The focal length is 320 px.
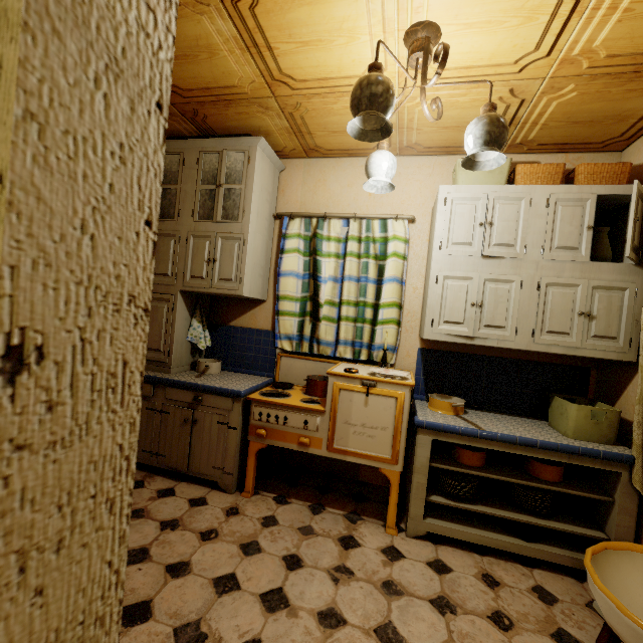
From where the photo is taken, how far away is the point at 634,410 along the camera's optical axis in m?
2.05

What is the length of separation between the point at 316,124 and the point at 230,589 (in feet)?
10.0

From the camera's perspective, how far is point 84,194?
44 centimetres

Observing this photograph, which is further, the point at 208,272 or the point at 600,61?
the point at 208,272

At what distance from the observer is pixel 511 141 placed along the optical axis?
2.46 meters

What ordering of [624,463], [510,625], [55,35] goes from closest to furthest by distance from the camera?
[55,35]
[510,625]
[624,463]

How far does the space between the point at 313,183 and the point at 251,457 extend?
8.08 ft

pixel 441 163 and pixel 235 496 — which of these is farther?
pixel 441 163

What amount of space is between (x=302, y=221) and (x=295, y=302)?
0.76 metres

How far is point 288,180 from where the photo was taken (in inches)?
122

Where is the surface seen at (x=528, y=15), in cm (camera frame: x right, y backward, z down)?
(96, -149, -142)

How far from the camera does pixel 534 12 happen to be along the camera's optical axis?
4.84 ft

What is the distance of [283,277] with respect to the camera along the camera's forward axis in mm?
3006

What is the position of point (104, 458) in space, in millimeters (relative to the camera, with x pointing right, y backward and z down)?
(-346, -513, 219)

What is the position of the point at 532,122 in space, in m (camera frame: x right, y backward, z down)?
(1.46, -2.22, -1.38)

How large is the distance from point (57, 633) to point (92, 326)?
45 cm

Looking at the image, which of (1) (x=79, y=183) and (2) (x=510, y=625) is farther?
(2) (x=510, y=625)

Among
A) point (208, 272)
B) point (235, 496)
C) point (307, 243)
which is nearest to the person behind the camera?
point (235, 496)

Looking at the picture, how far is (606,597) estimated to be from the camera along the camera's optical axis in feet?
3.76

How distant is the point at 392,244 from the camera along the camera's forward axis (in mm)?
2721

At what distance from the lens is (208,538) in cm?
200

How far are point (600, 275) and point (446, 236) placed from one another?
0.98 metres

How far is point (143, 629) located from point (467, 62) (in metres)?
3.23
